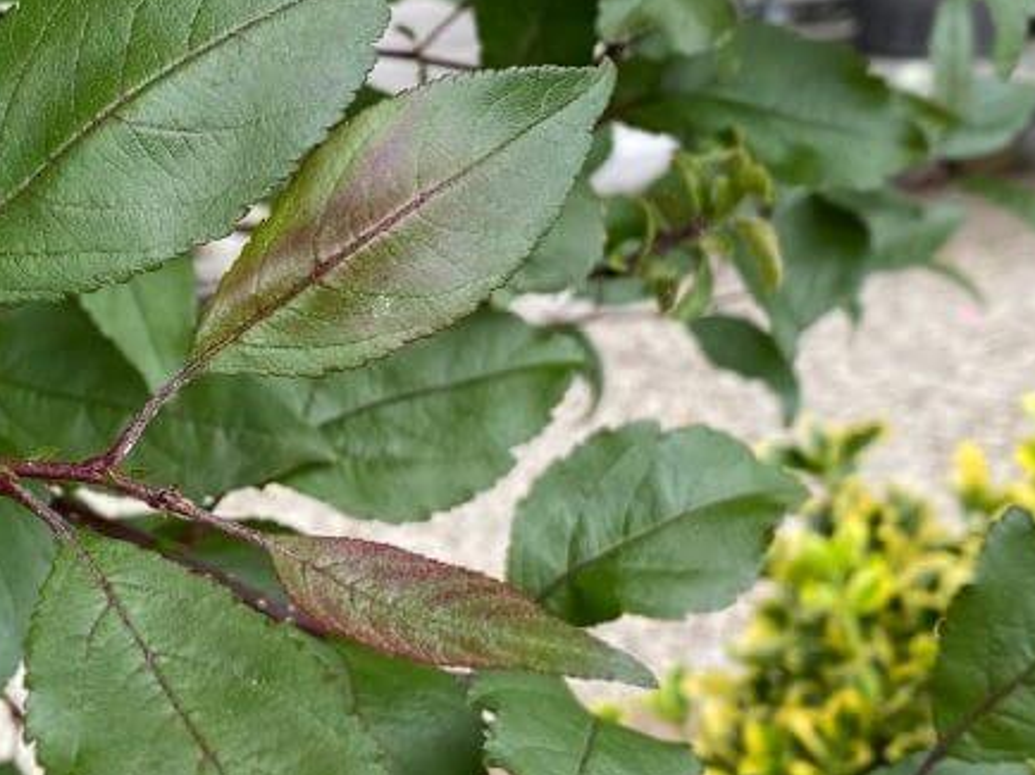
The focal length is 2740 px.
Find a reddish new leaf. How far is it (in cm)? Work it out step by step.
Location: (435, 611)
Endpoints: (268, 549), (649, 678)
Span in the image = √((649 - 268)² + (678 - 549)²) = 402 px
True span ≈ 4.7 cm
Depth = focal length × true span / span in the image = 2740 × 4.7 / 402 = 32.0 cm
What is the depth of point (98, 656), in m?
0.317
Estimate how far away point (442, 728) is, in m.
0.384
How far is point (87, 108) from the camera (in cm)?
32.7
